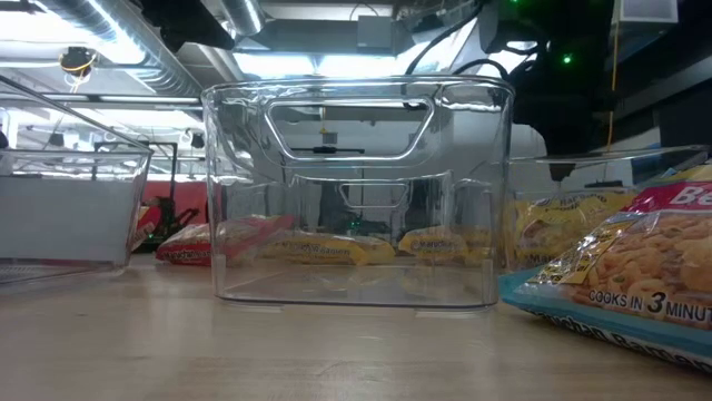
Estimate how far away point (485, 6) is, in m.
0.39
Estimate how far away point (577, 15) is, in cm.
36.7
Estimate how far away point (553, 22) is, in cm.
37.7
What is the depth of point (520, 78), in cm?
41.6
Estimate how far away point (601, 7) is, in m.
0.36
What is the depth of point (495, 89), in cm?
43.0
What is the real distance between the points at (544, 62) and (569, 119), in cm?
10.0
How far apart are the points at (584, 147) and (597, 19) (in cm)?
13.9
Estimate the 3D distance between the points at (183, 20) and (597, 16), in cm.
44.2
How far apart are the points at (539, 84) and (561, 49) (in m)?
0.04
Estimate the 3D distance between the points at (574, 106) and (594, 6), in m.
0.11
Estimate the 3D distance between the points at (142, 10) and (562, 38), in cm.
47.0
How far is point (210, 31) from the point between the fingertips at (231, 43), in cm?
2.7
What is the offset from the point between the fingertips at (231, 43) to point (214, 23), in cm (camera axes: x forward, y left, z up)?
-1.6, 1.6, 1.7
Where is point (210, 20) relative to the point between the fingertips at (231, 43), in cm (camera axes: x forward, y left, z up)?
-1.8, 1.9, 2.0
